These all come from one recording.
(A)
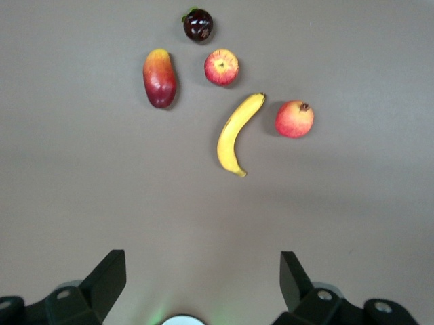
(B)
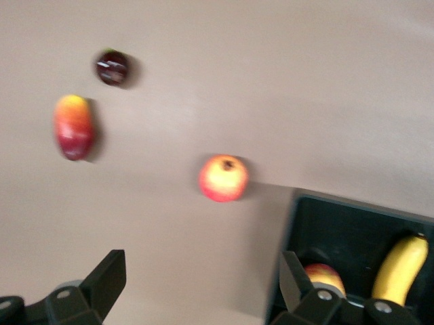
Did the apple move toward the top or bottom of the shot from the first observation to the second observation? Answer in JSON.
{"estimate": "bottom"}
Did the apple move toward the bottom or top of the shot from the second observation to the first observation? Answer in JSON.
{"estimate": "top"}
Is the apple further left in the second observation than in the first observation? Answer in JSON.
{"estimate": "yes"}
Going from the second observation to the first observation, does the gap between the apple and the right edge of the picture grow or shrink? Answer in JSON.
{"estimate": "shrink"}
